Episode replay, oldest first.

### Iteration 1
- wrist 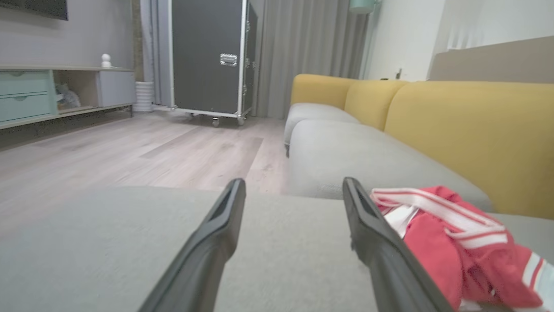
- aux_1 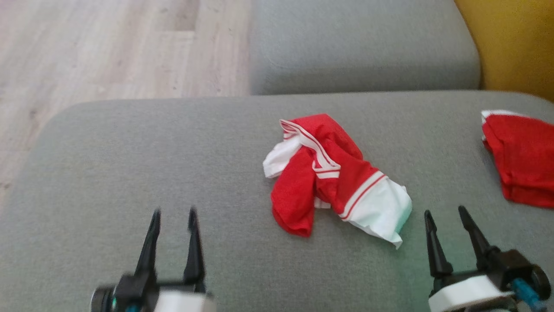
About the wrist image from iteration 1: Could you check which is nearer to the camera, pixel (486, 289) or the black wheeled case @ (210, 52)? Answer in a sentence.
Between pixel (486, 289) and the black wheeled case @ (210, 52), the lens is nearest to pixel (486, 289).
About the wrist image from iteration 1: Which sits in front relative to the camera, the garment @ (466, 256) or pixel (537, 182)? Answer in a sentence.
Between the garment @ (466, 256) and pixel (537, 182), the one that comes first in depth is the garment @ (466, 256).

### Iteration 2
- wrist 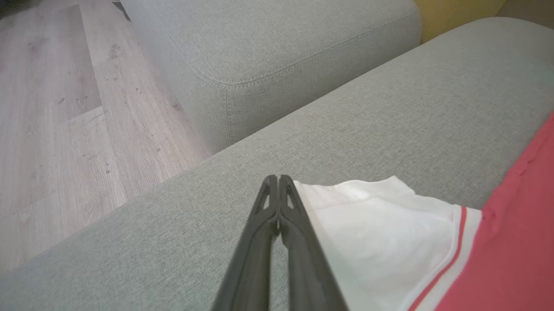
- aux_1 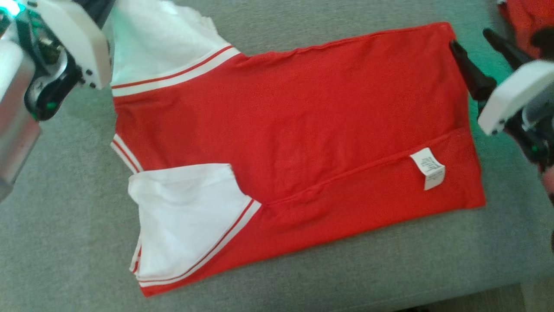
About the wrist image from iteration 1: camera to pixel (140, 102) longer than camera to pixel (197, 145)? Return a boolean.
True
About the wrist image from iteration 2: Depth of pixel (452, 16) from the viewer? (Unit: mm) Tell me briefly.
Pixel (452, 16) appears at a camera distance of 481 mm.

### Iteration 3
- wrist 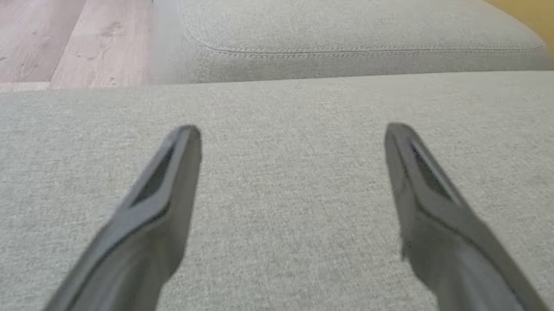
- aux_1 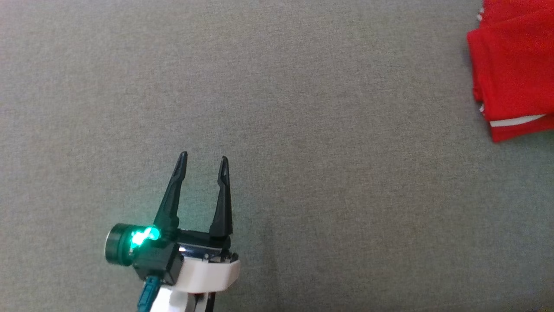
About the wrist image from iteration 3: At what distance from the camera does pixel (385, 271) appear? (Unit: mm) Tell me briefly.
Along the camera's viewing axis, pixel (385, 271) is 206 mm out.
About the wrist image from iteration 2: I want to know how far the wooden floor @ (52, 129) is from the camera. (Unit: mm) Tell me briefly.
The depth of the wooden floor @ (52, 129) is 733 mm.
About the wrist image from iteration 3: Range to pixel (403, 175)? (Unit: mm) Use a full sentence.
The distance from the camera to pixel (403, 175) comes out to 92 mm.
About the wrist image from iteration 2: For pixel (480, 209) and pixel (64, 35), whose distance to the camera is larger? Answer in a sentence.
As for pixel (480, 209) and pixel (64, 35), the farther away is pixel (64, 35).
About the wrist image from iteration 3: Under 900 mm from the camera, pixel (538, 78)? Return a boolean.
True
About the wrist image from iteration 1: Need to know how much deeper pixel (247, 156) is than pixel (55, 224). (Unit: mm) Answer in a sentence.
Pixel (247, 156) sits deeper in the scene than pixel (55, 224), by 1550 mm.
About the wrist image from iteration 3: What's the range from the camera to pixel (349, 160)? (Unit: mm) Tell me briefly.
Pixel (349, 160) lies at roughly 272 mm from the camera.
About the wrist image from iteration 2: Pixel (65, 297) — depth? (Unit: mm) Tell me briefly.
Pixel (65, 297) is at a depth of 154 mm.
